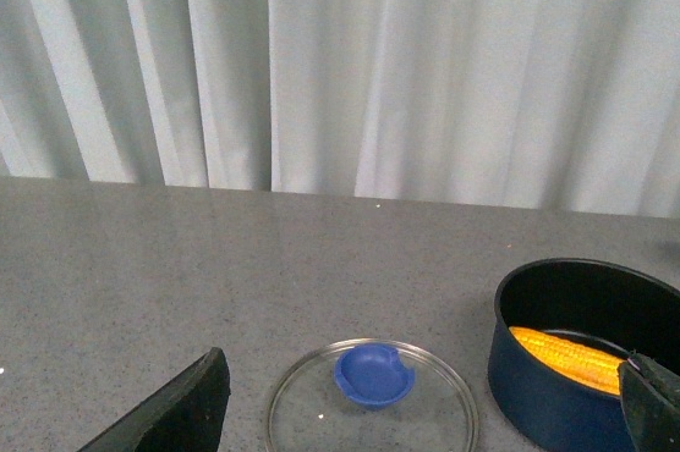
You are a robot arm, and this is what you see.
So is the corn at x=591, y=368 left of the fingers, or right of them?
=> I'm going with right.
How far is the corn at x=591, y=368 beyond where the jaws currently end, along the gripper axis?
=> About 213 millimetres, forward only.
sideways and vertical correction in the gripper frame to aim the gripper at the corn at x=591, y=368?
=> Move the gripper 162 millimetres right and 191 millimetres down.
